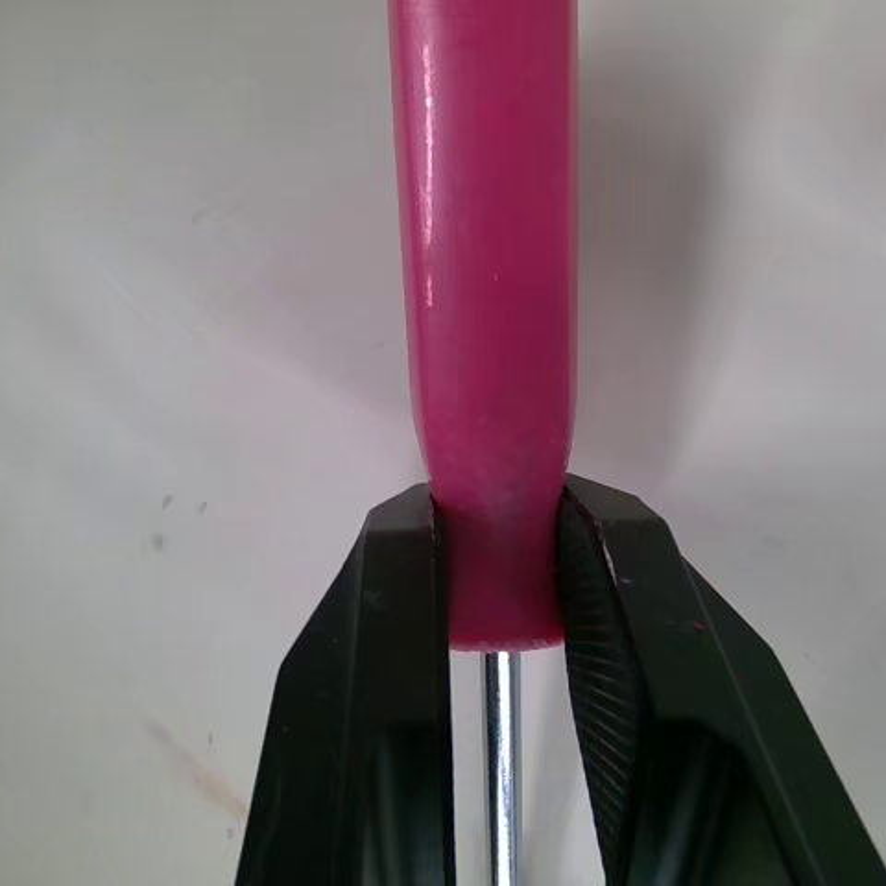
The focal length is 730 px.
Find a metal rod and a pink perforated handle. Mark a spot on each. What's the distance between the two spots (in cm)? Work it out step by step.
Metal rod: at (499, 665), depth ≈ 10.0 cm
Pink perforated handle: at (484, 69), depth ≈ 7.4 cm
Gap across the image ≈ 6.9 cm
Depth gap = 10.0 - 7.4 = 2.6 cm
Straight-line distance = sqrt(gap across the image^2 + depth gap^2) = sqrt(6.9^2 + 2.6^2) = 7.4 cm
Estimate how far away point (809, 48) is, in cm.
10.0
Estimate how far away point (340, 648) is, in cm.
6.7
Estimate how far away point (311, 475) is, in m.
0.118
